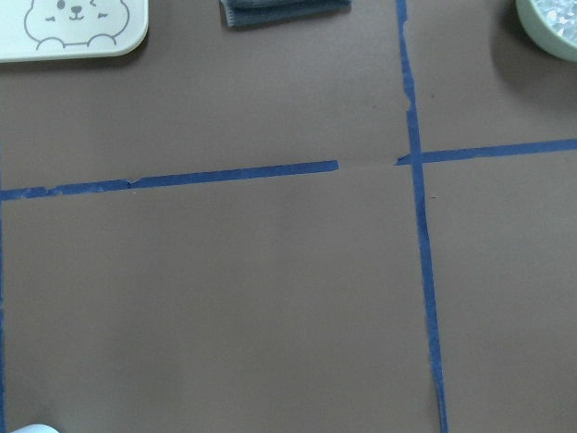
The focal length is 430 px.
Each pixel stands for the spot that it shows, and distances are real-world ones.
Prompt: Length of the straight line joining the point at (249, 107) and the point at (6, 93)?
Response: That's roughly 23.5 cm.

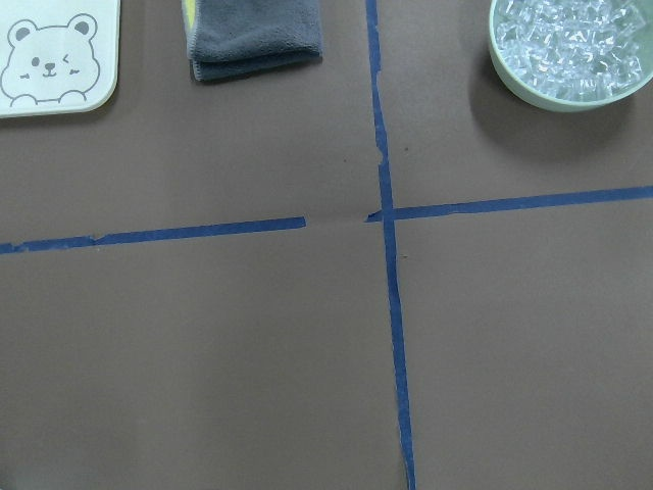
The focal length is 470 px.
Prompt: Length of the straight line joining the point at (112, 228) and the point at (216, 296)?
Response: That's roughly 11.7 cm.

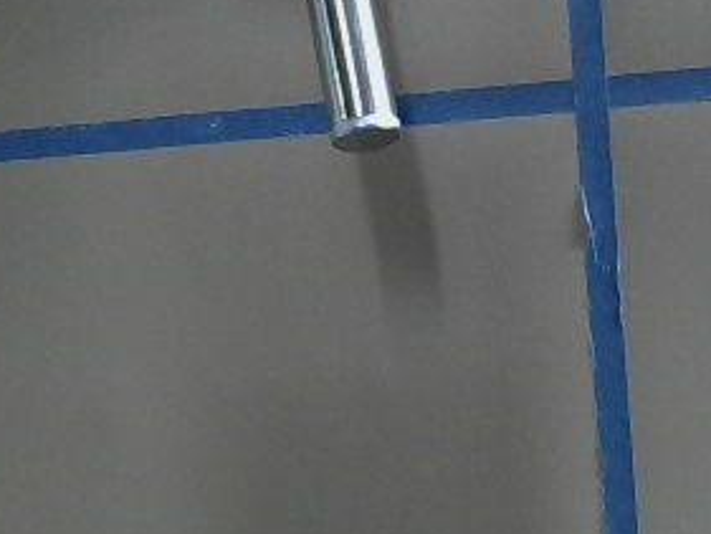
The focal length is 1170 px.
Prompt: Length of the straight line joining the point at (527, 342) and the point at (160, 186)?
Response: That's roughly 12.6 cm.

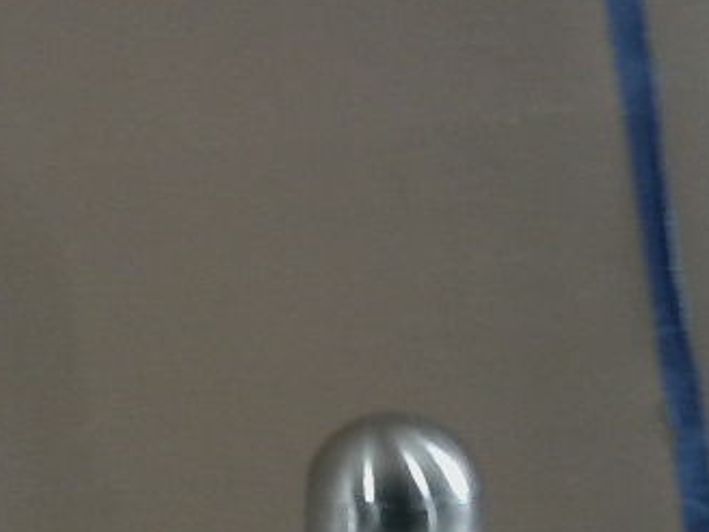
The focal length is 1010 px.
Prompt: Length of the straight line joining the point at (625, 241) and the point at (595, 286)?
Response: That's roughly 1.3 cm.

